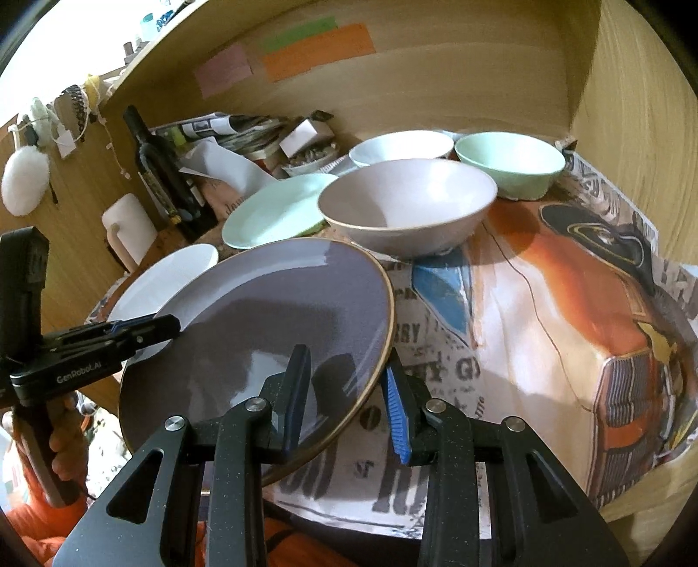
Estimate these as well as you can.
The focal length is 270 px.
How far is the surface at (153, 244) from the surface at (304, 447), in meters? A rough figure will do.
0.47
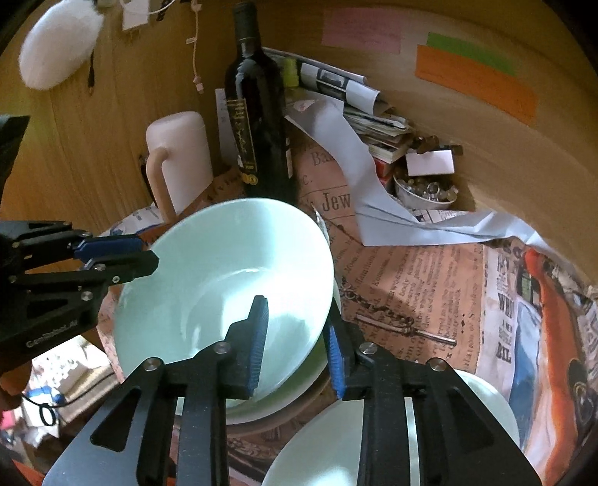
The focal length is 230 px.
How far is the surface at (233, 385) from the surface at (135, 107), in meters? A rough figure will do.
0.34
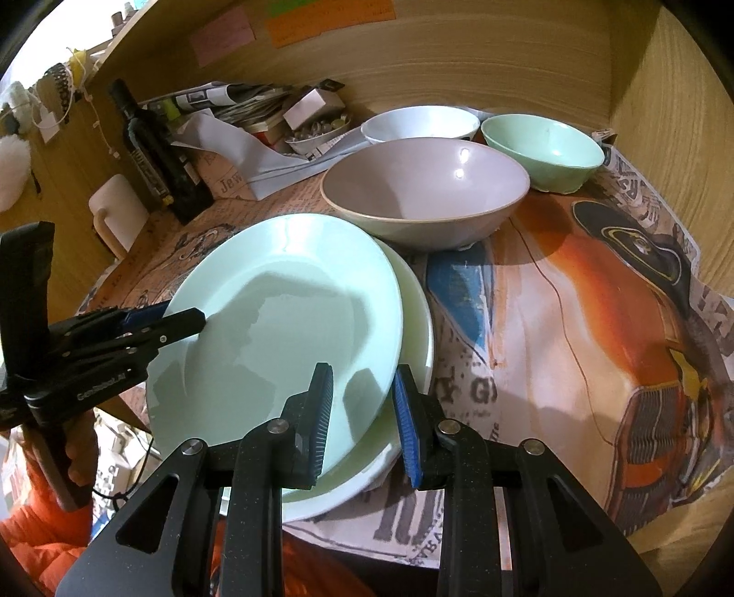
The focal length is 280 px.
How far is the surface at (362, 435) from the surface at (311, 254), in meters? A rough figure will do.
0.11
